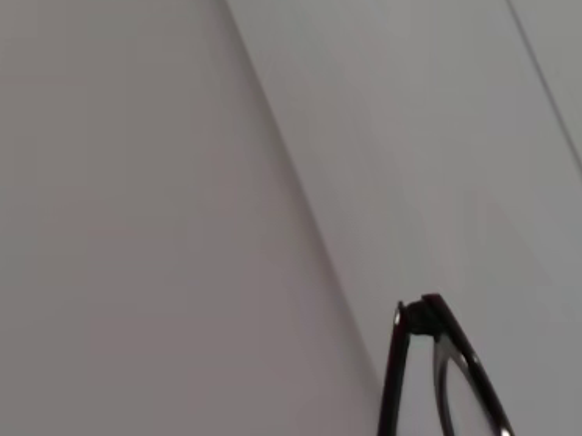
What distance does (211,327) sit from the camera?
75.7cm

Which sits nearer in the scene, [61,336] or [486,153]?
[486,153]

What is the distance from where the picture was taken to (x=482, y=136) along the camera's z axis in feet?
1.904

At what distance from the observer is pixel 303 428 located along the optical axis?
75.6cm

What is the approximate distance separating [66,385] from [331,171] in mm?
285

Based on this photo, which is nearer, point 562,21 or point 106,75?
point 562,21

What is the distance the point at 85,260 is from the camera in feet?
2.500

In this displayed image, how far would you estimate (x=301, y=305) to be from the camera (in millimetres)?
749

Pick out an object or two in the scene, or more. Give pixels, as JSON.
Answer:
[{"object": "hinge", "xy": [428, 319]}]

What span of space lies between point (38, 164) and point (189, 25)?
0.166 meters

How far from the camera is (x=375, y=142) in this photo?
650mm

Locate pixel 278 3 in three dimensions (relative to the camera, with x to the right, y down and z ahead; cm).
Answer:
(-0.9, -15.2, 66.6)

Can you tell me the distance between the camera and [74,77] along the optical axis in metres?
0.742

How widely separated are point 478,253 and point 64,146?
0.340 meters

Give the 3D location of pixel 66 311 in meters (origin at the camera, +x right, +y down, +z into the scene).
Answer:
(-0.181, 0.075, 0.769)

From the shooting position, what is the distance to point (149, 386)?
0.765m

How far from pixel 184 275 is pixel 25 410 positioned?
0.166 meters

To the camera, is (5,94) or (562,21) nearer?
(562,21)
